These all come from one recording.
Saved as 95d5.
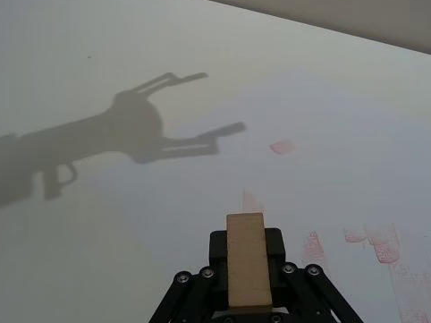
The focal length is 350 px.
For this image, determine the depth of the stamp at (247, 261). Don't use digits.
fifteen centimetres
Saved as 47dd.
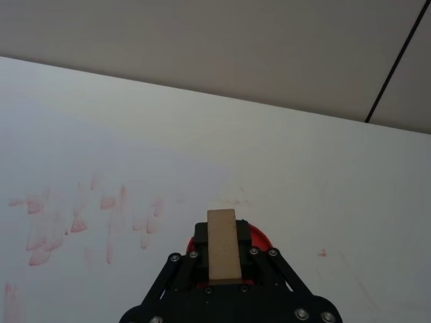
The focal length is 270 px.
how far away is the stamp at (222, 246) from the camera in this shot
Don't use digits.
fifteen centimetres
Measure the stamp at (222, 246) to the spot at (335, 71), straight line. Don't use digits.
twenty-nine centimetres
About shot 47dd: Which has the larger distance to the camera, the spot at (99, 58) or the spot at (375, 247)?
the spot at (99, 58)
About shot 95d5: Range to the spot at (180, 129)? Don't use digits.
twenty-eight centimetres
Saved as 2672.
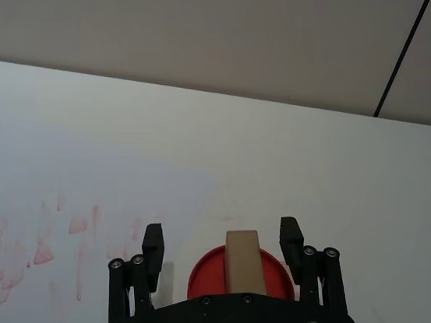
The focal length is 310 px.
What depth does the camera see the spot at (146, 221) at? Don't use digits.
twenty-three centimetres
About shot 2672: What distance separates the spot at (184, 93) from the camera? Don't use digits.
thirty-eight centimetres
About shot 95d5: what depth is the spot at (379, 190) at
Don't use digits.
twenty-two centimetres
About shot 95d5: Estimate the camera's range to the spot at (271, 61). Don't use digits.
thirty-five centimetres
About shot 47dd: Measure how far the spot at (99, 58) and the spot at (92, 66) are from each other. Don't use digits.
two centimetres
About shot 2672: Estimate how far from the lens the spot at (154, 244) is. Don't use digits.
sixteen centimetres
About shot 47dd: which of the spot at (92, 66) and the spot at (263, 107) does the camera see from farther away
the spot at (92, 66)
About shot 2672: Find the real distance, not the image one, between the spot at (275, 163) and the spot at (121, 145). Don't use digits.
fifteen centimetres
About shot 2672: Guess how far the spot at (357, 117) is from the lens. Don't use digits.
thirty-six centimetres
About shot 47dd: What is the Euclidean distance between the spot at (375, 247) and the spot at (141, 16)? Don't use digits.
thirty-eight centimetres
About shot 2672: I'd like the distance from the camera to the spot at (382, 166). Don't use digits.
thirty centimetres
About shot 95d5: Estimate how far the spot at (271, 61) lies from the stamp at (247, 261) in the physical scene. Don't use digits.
twenty-five centimetres
